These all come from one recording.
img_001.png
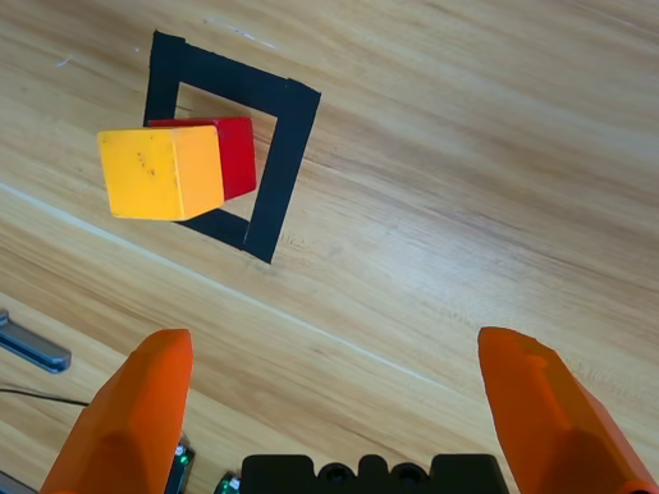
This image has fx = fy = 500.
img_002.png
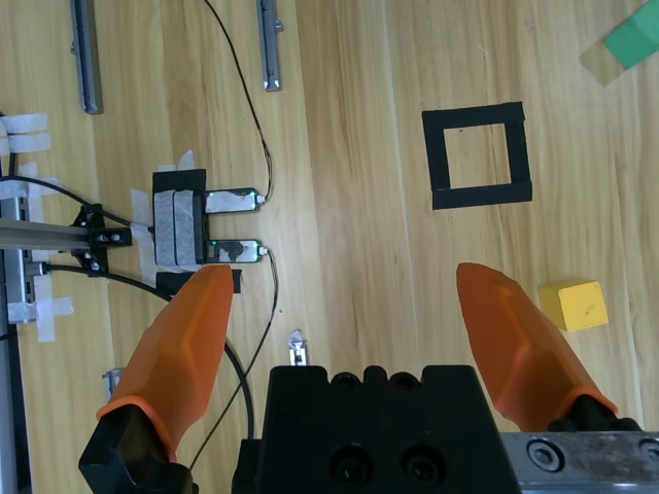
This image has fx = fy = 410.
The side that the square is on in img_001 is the left.
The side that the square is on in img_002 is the right.
